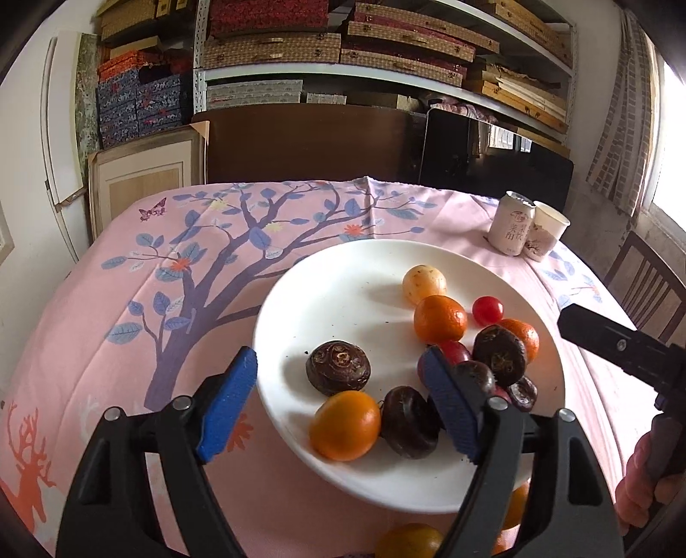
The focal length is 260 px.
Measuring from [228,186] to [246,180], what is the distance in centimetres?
58.0

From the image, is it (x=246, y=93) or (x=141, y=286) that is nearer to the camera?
(x=141, y=286)

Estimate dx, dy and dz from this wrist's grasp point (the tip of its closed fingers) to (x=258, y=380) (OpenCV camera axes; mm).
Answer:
(-46, 21, 8)

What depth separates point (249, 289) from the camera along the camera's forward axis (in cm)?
24.6

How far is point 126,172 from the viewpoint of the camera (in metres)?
0.772

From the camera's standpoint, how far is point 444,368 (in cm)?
9.2

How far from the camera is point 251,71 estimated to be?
72.5cm

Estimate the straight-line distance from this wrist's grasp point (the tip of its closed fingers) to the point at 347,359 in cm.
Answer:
3.6

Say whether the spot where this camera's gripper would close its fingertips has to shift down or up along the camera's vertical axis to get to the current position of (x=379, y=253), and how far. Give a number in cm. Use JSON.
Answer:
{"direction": "up", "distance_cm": 6.6}

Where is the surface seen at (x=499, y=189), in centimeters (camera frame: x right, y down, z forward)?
(75.1, -43.8, 101.3)

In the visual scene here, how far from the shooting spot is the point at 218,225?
33.1 centimetres

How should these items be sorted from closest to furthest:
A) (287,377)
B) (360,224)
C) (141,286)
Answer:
(287,377), (141,286), (360,224)

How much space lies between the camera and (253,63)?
698 millimetres

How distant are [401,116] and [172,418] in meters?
1.131

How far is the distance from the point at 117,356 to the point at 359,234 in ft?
1.033

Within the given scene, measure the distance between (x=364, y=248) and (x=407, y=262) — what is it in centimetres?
5.0

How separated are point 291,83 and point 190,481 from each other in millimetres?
1146

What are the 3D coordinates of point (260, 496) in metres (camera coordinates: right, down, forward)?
(-0.046, 0.126, 0.113)

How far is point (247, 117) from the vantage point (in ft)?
2.731

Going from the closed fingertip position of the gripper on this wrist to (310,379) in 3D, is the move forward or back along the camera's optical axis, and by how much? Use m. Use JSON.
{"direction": "forward", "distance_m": 0.031}

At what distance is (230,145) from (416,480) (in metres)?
1.105

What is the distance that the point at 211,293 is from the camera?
23.7 cm

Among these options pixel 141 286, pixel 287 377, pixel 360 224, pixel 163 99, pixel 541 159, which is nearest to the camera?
pixel 287 377

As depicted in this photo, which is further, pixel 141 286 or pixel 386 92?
pixel 386 92

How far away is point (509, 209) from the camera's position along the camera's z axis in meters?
0.319

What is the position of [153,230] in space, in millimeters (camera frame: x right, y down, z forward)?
(-281, -79, 322)

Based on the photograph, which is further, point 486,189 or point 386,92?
point 486,189
